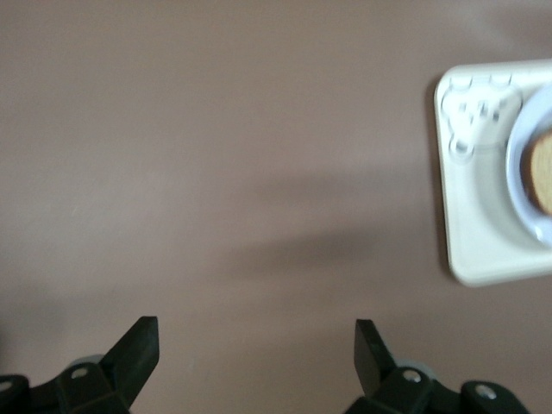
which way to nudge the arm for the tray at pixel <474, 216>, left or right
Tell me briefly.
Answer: I'd say right.
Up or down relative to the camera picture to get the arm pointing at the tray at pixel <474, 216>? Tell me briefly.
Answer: Should be up.
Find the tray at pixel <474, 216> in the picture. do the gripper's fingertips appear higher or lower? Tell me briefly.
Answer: The gripper's fingertips are lower in the picture.
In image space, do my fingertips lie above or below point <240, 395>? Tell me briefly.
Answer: The fingertips appear above point <240, 395> in the shot.
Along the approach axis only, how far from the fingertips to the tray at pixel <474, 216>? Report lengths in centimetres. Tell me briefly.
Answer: 26.8 centimeters forward.
